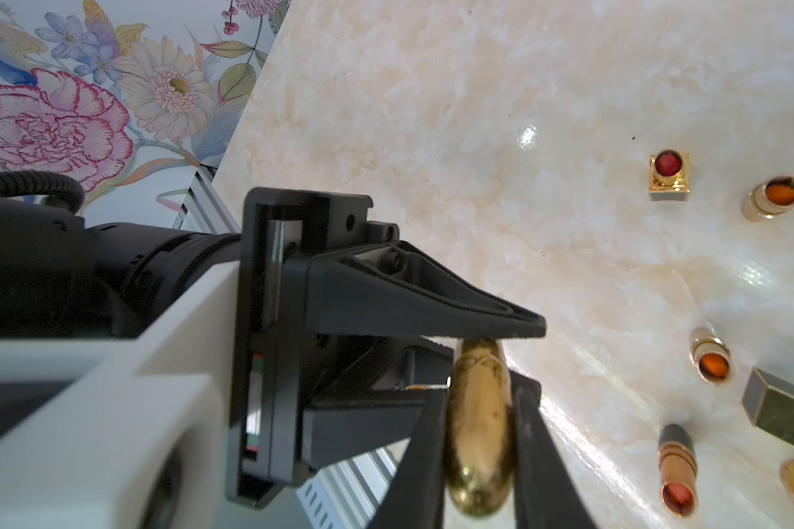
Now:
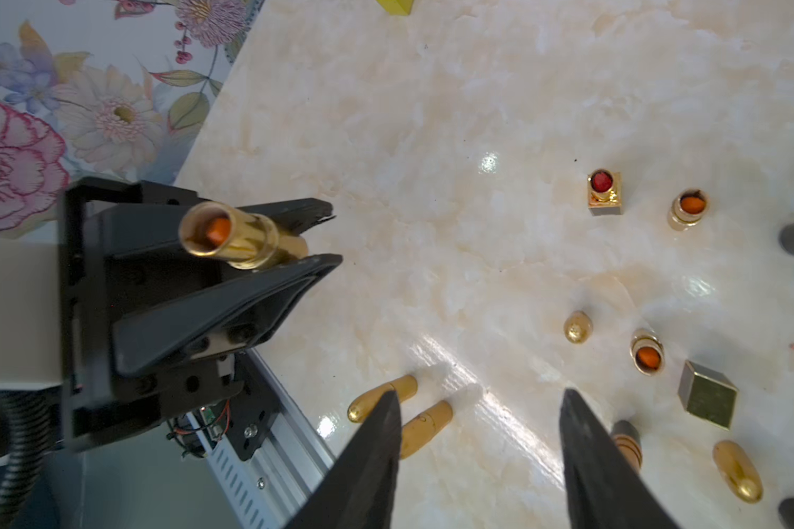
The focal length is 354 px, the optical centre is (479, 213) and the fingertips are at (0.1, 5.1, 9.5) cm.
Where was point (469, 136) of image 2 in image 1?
[514, 110]
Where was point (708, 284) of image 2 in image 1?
[787, 284]
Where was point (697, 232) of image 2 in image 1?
[778, 224]
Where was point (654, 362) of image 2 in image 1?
[720, 370]
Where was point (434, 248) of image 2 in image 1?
[473, 228]
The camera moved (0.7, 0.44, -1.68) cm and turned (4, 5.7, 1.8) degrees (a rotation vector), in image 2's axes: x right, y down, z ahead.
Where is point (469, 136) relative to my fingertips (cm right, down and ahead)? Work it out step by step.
In image 1: (514, 110)
Lens distortion: small
Corrected for the turn = (514, 110) rotated by (-4, -5.7, -1.8) degrees = (476, 136)
Parallax in x = 476 − 469 = 7 px, too small to triangulate
Depth by eye ≈ 33.7 cm
Right of the camera ≈ -0.9 cm
Down from the camera ≈ -6.8 cm
Offset = (right, down, depth) − fingertips = (-0.9, -6.8, 33.7) − (0.1, 5.1, 9.5) = (-1.0, -11.9, 24.2) cm
Between the fingers? no
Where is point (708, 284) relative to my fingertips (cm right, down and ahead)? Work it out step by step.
In image 1: (787, 284)
Lens distortion: small
Corrected for the turn = (787, 284) rotated by (-4, -5.7, -1.8) degrees = (736, 295)
Parallax in x = 736 − 708 = 28 px
Pixels from centre = 736 − 479 = 257 px
Depth = (focal length × move right − pixels from centre × move ahead) ÷ parallax = (354 × 0.7 − 257 × (-1.68)) ÷ 28 = (247.8 − (-431.76)) ÷ 28 = 679.56 ÷ 28 = 24.3 cm
Right of the camera ≈ 15.8 cm
Down from the camera ≈ 4.6 cm
Offset = (right, down, depth) − fingertips = (15.8, 4.6, 24.3) − (0.1, 5.1, 9.5) = (15.7, -0.5, 14.8) cm
Between the fingers? no
